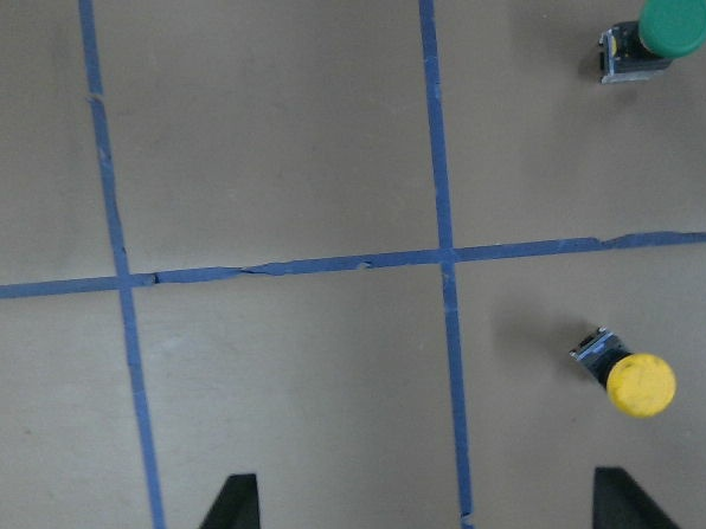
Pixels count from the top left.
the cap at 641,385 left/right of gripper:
right
